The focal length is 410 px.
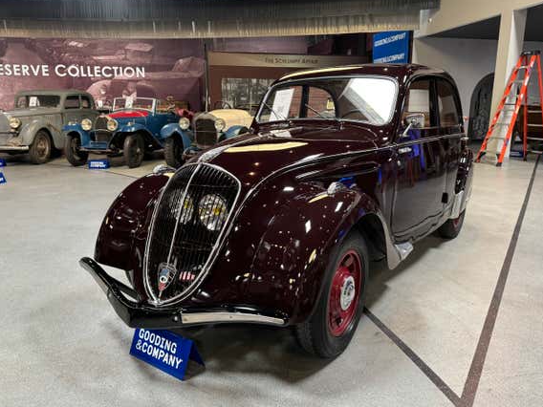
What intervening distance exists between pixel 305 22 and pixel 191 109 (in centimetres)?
480

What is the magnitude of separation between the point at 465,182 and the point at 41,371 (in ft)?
11.4

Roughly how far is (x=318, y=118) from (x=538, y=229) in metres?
2.82

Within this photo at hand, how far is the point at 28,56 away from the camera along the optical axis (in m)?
12.8

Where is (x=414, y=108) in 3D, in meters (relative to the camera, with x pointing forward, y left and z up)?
(3.07, -1.07, 0.71)

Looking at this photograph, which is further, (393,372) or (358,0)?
(358,0)

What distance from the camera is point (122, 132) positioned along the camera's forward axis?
795 cm

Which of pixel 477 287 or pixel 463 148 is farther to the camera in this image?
pixel 463 148

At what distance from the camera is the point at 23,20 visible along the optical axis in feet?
40.8

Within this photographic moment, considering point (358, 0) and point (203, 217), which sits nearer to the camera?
point (203, 217)

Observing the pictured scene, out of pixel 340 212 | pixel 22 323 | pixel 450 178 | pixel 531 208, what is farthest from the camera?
pixel 531 208

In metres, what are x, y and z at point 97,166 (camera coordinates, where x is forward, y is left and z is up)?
(8.11, 3.42, 0.72)

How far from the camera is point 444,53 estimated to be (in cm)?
1146

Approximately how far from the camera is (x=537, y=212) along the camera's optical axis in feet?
15.6

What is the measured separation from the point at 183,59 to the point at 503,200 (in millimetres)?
11500

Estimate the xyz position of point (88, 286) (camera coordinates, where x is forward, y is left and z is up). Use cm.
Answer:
(289, 128, -58)

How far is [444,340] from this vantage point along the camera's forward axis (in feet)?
7.21

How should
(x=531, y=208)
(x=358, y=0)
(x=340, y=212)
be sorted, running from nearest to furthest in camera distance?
(x=340, y=212) → (x=531, y=208) → (x=358, y=0)

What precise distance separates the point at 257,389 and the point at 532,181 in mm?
6519

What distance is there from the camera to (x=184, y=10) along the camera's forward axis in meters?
12.4

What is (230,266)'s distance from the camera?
70.1 inches

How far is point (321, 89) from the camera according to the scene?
9.90ft

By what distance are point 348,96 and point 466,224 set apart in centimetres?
239
